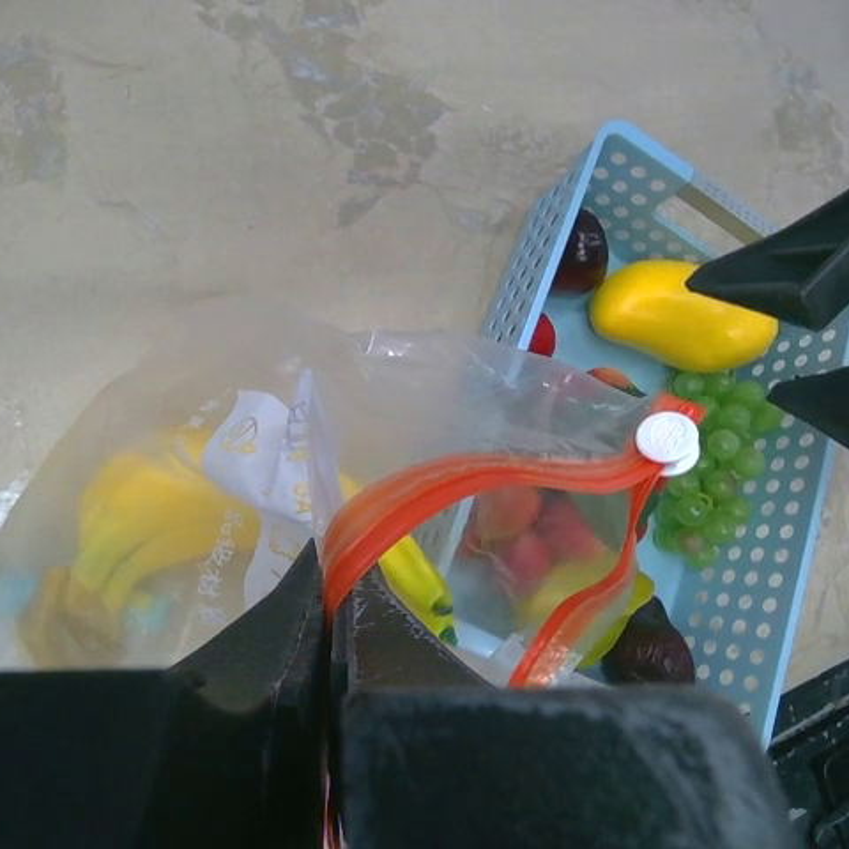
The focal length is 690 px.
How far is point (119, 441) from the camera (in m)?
0.335
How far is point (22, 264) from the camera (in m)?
0.336
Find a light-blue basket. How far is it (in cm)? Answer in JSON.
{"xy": [660, 211], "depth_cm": 42.2}
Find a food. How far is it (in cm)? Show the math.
Position in the image: (644, 308)
Edge pixels: (604, 282), (765, 349)
Size in the image = sqrt((765 - 604)^2 + (349 - 282)^2) = 174 px
Actual size: about 10.9 cm
Depth = focal length * actual size / size in the image = 690 * 10.9 / 174 = 43.2 cm
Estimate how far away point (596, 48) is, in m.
0.492
